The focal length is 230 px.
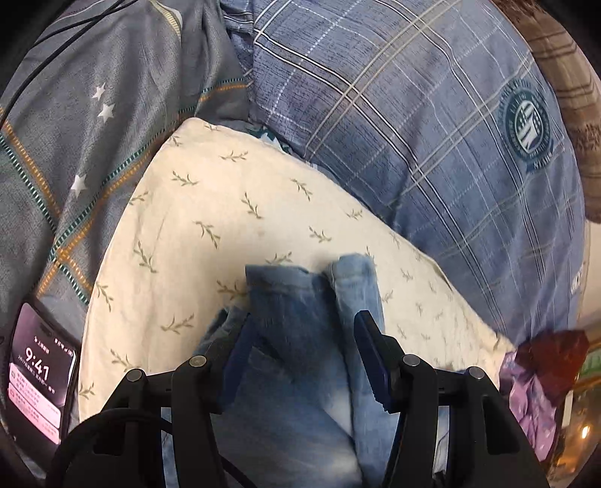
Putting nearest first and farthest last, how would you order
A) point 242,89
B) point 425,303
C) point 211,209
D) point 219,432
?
1. point 219,432
2. point 211,209
3. point 242,89
4. point 425,303

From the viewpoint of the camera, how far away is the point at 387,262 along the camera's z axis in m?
0.27

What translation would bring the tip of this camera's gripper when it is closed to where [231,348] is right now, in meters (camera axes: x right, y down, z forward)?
(-0.028, 0.002, -0.046)

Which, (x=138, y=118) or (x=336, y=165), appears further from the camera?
(x=336, y=165)

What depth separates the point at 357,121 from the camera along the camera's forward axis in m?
0.26

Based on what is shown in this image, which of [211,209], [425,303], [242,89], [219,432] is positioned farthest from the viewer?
[425,303]

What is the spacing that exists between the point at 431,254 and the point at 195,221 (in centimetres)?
36.3

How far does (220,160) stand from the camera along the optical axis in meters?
0.19

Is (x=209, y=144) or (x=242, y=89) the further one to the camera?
(x=242, y=89)

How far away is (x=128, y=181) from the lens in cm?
14.5

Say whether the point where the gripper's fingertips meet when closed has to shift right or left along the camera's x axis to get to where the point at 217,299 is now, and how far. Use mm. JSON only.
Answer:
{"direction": "left", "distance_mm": 63}

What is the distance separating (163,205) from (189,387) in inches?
5.84

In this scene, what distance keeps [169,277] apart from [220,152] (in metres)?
0.12

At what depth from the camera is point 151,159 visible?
0.531ft

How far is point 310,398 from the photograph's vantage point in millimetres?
157

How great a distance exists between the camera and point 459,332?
362mm

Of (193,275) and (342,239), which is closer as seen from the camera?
(193,275)

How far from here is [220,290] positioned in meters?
0.17

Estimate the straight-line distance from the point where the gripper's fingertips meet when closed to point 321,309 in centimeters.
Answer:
4.1

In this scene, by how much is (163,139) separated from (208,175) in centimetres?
6.4

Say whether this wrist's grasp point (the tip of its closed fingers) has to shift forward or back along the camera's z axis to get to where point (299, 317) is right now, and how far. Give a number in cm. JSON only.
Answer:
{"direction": "forward", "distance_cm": 3.1}

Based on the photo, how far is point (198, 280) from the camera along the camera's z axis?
0.16 metres

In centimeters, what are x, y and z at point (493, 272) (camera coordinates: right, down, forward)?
(38.4, 3.6, 35.1)

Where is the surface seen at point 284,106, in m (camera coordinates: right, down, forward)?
(-0.024, -0.196, 0.261)

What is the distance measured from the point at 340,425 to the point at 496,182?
0.40m

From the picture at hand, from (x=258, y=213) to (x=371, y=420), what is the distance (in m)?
0.20

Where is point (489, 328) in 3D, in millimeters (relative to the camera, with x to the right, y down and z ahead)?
(476, 189, 430)
